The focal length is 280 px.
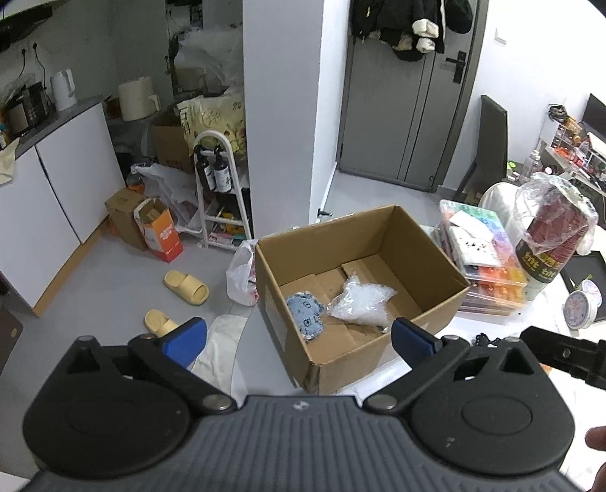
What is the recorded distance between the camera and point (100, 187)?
1.290 m

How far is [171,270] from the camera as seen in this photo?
4.165 ft

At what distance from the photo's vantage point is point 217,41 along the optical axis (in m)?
0.765

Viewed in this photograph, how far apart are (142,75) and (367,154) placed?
5.655ft

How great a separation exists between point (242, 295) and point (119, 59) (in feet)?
6.419

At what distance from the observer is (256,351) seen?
321mm

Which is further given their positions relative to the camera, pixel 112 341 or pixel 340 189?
pixel 340 189

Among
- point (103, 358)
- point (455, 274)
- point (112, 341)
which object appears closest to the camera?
point (103, 358)

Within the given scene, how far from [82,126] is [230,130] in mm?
901

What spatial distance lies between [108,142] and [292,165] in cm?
113.7

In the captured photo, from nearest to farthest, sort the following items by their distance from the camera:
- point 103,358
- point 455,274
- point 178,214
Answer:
point 103,358, point 455,274, point 178,214

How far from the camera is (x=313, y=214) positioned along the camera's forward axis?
1.280m

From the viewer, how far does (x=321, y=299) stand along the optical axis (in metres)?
0.361

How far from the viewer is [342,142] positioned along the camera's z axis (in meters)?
1.821

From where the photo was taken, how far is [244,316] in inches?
43.95

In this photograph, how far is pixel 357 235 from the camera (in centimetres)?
37.3

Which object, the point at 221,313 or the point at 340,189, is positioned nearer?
the point at 221,313

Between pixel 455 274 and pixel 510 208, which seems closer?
pixel 455 274

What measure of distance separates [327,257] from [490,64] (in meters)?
1.742

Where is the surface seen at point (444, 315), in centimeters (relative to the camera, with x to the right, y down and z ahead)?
(16.2, 7.0, 28.1)

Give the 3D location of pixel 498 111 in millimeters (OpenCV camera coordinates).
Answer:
(1030, -738, 1056)

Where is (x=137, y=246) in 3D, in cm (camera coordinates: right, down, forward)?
(-87.4, -3.2, 133.4)

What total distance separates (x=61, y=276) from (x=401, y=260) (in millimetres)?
1637
